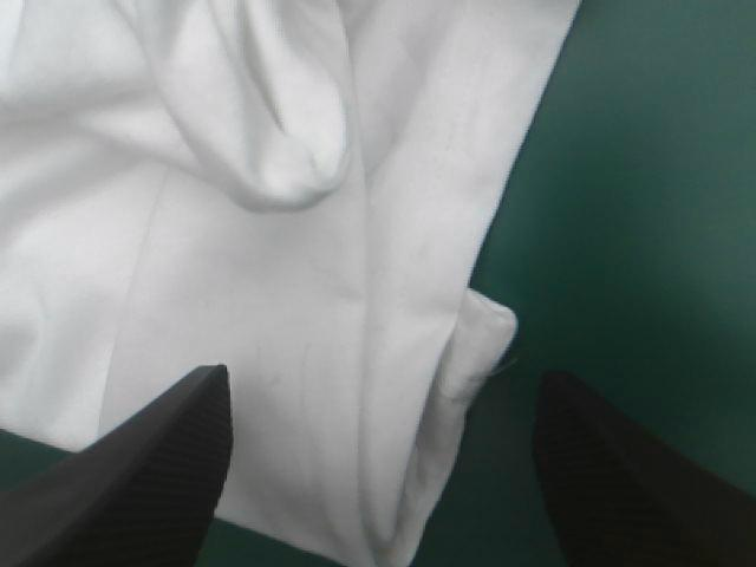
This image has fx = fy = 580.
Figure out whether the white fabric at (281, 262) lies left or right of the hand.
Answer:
left
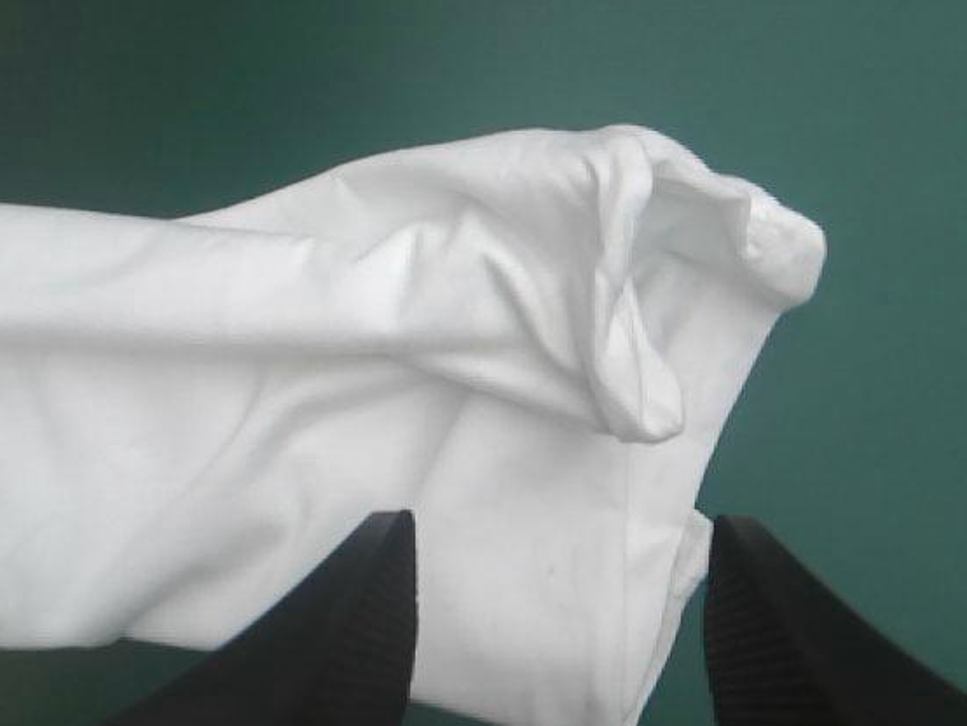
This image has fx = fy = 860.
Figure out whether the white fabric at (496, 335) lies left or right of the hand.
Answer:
left
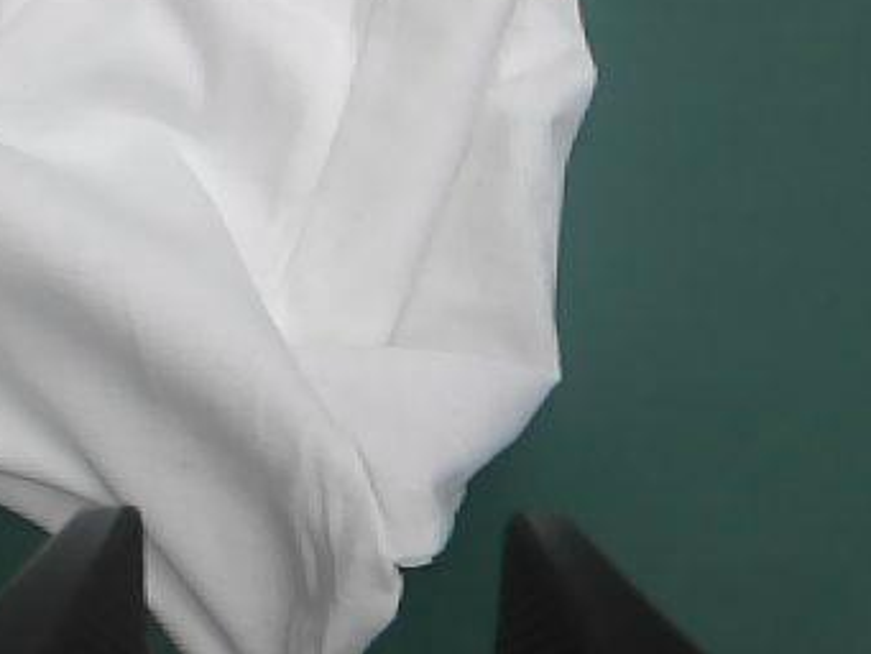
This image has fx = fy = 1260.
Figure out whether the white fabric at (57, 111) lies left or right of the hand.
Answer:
left
